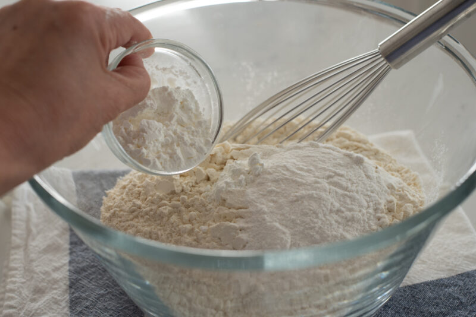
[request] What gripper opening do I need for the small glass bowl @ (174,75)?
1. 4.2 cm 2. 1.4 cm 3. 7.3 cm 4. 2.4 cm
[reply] 3. 7.3 cm
